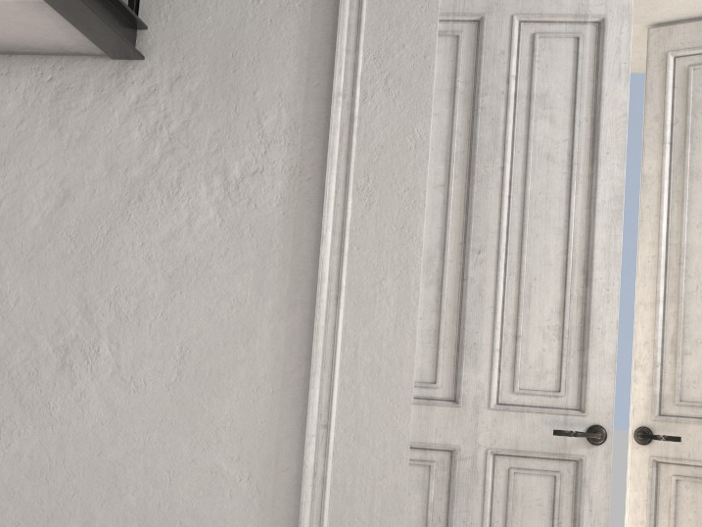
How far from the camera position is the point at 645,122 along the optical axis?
385 cm

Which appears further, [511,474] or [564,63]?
[564,63]

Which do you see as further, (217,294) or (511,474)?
(217,294)

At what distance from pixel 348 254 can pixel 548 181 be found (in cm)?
87

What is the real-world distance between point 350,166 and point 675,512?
1.98 meters

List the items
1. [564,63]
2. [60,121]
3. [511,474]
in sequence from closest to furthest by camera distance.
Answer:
[511,474] → [564,63] → [60,121]

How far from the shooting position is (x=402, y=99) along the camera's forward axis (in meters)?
3.63

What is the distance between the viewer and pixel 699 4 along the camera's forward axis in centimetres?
370

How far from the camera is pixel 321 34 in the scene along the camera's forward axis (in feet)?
12.2

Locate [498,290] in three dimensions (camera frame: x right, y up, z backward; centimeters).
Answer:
(59, -11, -345)

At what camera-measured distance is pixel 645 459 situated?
360cm

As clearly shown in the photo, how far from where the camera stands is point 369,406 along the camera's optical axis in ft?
11.3

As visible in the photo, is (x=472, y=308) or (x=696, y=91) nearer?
(x=472, y=308)

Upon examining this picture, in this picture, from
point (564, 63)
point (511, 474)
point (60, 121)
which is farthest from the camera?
point (60, 121)

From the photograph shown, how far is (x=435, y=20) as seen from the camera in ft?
12.0

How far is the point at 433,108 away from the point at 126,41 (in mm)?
1292

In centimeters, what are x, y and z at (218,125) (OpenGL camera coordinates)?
(-56, 58, -375)

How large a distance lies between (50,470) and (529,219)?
7.36ft

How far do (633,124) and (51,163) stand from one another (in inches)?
1588

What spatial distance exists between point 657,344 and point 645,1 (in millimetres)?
1462

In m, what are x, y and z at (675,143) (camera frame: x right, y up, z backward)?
(1.42, 0.53, -3.78)

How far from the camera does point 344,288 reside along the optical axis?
3541 millimetres

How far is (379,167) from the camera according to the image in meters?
3.60
